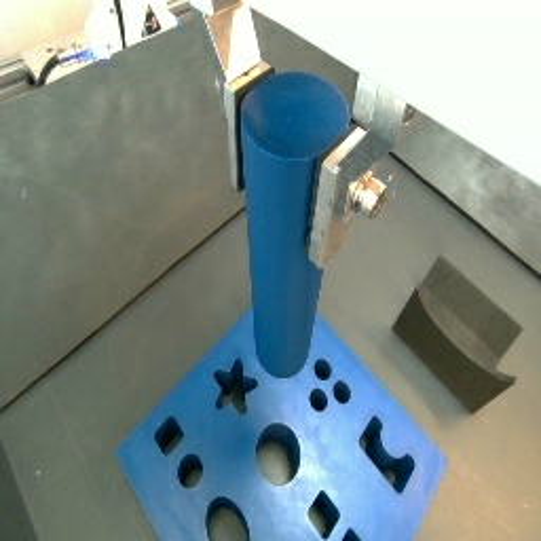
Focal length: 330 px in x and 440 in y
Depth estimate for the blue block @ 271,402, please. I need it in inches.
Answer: 13.4 in
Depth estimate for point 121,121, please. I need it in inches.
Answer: 16.0 in
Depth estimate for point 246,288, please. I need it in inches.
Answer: 18.2 in
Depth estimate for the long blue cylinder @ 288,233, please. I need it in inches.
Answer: 5.4 in
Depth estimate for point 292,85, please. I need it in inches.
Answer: 5.2 in
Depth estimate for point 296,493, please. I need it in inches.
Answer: 12.0 in
